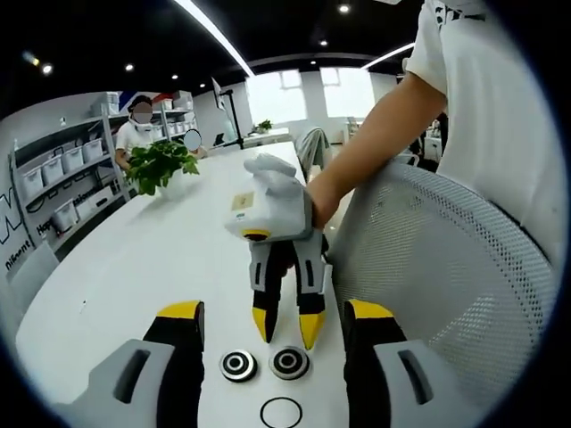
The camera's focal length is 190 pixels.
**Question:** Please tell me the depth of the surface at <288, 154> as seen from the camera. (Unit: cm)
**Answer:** approx. 118.8 centimeters

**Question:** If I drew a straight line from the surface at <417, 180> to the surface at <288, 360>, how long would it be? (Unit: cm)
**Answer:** approx. 24.8 centimeters

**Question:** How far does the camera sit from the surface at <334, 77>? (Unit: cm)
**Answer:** approx. 432.3 centimeters

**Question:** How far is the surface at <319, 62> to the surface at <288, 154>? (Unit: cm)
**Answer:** approx. 516.6 centimeters

